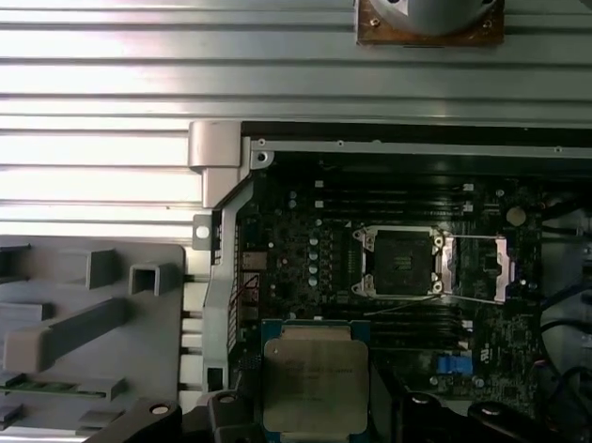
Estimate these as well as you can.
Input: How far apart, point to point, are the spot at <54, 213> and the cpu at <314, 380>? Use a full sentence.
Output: Going straight from the spot at <54, 213> to the cpu at <314, 380> covers 38.9 cm.
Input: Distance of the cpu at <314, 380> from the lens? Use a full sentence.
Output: The camera is separated from the cpu at <314, 380> by 15.0 cm.
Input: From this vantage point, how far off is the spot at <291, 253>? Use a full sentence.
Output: The range from the camera to the spot at <291, 253> is 38.4 cm.
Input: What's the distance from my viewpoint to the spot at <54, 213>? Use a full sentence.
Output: The range from the camera to the spot at <54, 213> is 41.2 cm.
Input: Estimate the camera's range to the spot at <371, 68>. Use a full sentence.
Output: The spot at <371, 68> is at a depth of 41.1 cm.
